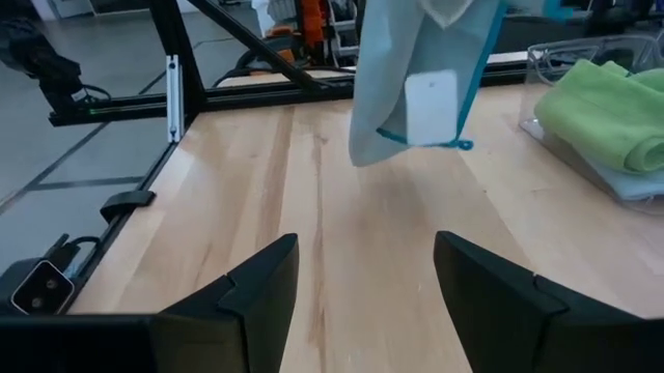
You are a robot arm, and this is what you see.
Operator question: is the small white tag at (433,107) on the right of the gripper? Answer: yes
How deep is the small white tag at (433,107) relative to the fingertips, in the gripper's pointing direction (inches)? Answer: Estimated 8.0in.
